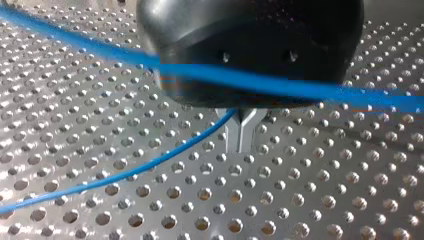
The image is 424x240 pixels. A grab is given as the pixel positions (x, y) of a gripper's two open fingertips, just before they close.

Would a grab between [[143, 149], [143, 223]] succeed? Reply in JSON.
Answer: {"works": true}

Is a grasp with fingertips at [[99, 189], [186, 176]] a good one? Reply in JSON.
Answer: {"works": false, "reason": "too_narrow"}

